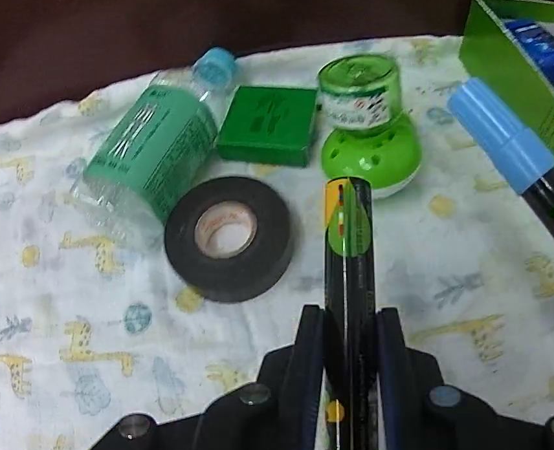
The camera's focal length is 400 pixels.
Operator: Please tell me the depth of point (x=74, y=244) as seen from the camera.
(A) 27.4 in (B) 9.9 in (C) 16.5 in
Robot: (B)
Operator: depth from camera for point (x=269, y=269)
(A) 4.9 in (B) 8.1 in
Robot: (B)
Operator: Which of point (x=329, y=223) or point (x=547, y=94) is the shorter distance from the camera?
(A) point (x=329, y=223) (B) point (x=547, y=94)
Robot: (A)
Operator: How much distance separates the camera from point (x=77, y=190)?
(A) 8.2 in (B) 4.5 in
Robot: (A)
